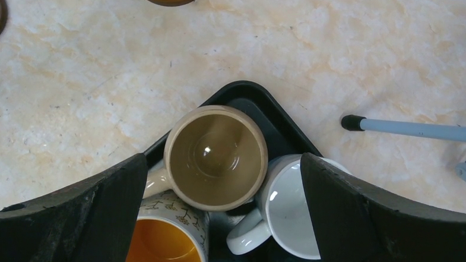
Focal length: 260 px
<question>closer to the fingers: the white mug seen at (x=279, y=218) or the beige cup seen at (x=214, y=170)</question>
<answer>The white mug.</answer>
